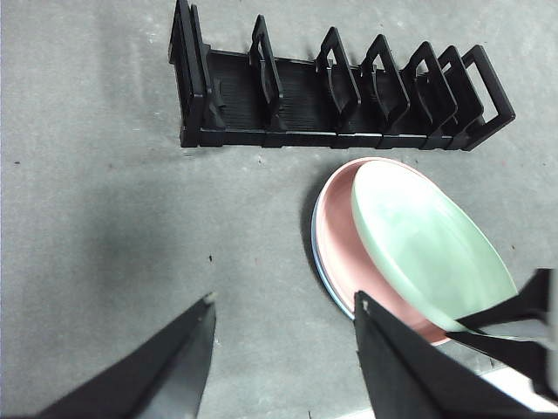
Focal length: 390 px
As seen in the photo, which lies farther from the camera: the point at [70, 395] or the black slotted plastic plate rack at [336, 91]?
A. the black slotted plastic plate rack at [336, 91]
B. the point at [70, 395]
A. the black slotted plastic plate rack at [336, 91]
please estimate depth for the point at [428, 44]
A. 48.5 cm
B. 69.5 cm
A. 48.5 cm
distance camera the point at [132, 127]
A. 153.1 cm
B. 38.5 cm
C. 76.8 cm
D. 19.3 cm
B. 38.5 cm
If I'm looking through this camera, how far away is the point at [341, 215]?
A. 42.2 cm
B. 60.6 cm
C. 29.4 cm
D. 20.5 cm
A. 42.2 cm
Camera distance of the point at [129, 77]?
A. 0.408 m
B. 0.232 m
A. 0.408 m
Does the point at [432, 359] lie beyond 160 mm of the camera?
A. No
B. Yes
A. No
